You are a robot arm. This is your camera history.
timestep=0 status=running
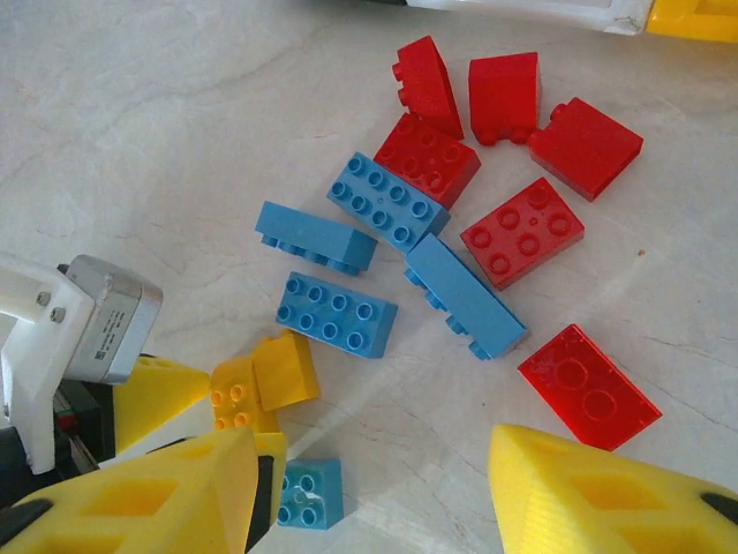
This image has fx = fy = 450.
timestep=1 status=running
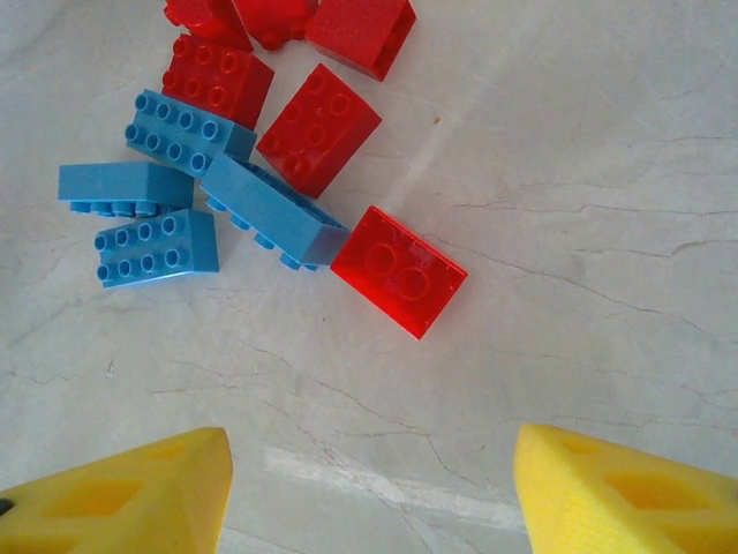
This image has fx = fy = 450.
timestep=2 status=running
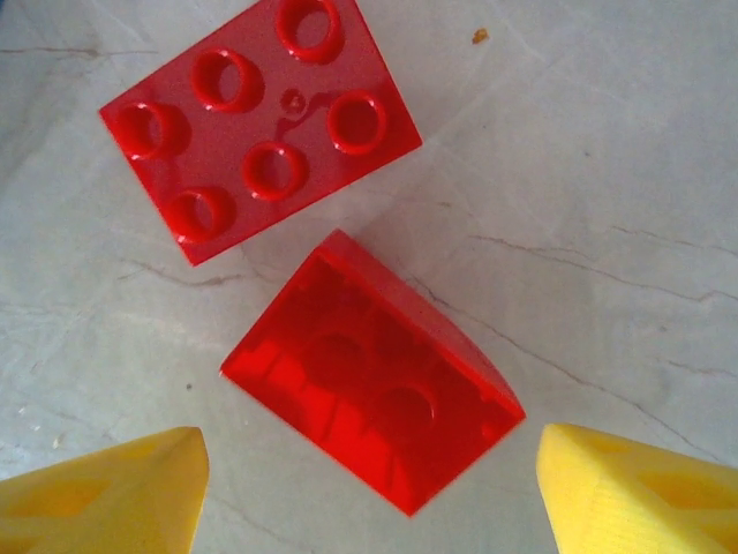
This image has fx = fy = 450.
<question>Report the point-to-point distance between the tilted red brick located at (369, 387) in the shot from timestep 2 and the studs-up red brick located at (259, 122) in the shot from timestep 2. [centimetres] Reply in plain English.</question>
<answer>Measured point to point, the tilted red brick located at (369, 387) in the shot from timestep 2 and the studs-up red brick located at (259, 122) in the shot from timestep 2 are 5.0 cm apart.</answer>
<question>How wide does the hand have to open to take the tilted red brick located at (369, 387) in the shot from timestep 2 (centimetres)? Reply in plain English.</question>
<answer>The true width of the tilted red brick located at (369, 387) in the shot from timestep 2 is 4.7 cm.</answer>
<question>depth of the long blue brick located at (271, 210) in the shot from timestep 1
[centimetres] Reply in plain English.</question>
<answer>Along the camera's viewing axis, the long blue brick located at (271, 210) in the shot from timestep 1 is 18.8 cm out.</answer>
